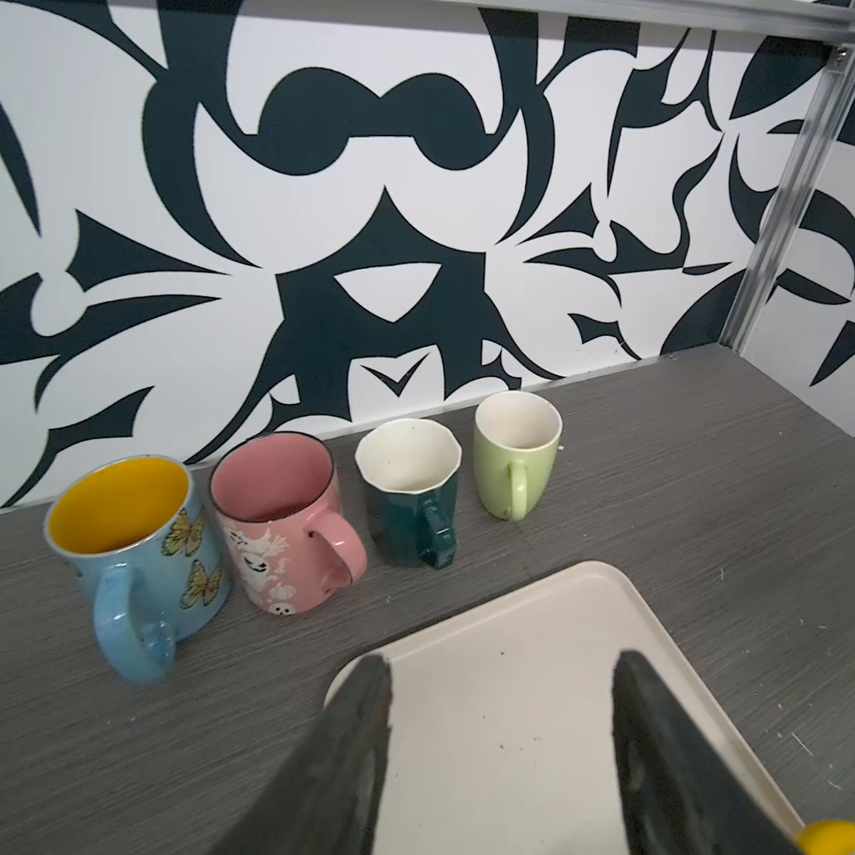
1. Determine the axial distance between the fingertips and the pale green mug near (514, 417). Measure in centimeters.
36.6 cm
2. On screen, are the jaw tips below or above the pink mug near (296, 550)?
below
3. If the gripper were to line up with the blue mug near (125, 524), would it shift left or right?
left
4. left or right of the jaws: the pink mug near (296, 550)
left
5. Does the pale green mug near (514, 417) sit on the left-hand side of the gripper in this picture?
no
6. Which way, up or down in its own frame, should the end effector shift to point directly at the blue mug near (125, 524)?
down
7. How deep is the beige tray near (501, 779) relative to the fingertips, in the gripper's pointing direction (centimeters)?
12.4 cm
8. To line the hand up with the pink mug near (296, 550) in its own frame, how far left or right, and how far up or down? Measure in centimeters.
left: 14.3 cm / down: 15.4 cm
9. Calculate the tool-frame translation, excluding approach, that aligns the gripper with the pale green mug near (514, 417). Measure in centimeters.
right: 2.3 cm / down: 13.5 cm
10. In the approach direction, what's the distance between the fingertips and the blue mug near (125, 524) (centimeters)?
22.7 cm
